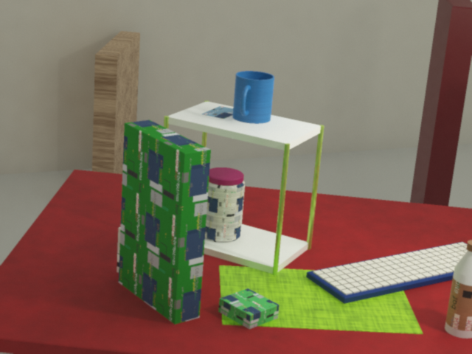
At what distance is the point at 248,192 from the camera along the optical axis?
2457mm

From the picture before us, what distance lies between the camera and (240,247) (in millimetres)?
2085

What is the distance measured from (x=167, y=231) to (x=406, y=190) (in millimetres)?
2965

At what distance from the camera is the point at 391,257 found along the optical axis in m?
2.087

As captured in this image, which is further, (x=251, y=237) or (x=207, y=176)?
(x=251, y=237)

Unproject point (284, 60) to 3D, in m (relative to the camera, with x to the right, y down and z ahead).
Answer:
(0.236, -0.567, 4.746)

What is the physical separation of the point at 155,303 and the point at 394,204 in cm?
86.2

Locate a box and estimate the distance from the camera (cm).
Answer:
(248, 308), 178.4 cm

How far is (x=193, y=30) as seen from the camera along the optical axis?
14.769ft

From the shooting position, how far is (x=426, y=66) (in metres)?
5.098

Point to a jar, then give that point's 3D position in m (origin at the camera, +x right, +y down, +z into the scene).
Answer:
[224,205], at (-0.024, 0.060, 2.066)

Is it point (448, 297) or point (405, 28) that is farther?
point (405, 28)

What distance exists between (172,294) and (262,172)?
2907 mm

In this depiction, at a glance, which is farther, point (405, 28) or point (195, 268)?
point (405, 28)

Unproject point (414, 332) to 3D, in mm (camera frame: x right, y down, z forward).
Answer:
(332, 290, 1804)

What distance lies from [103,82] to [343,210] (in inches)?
69.54

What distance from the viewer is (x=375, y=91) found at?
5018 millimetres

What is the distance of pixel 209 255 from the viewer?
6.795 ft

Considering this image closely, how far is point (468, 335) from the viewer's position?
1.800m
